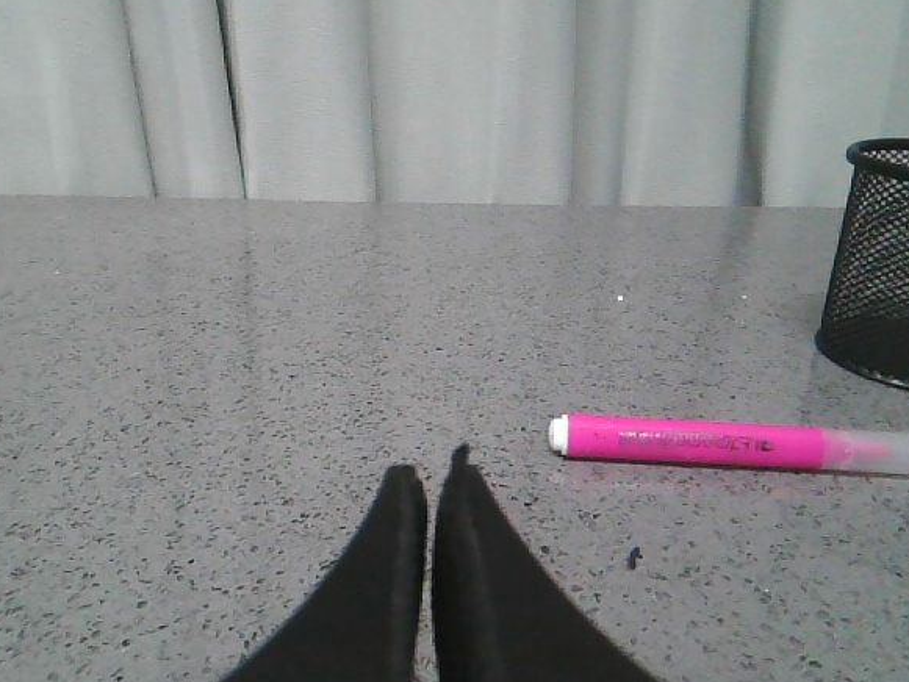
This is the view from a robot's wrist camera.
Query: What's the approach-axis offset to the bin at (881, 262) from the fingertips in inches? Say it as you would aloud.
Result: nine inches
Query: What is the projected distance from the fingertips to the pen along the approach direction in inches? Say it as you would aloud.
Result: six inches
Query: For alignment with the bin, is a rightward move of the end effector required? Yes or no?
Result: yes
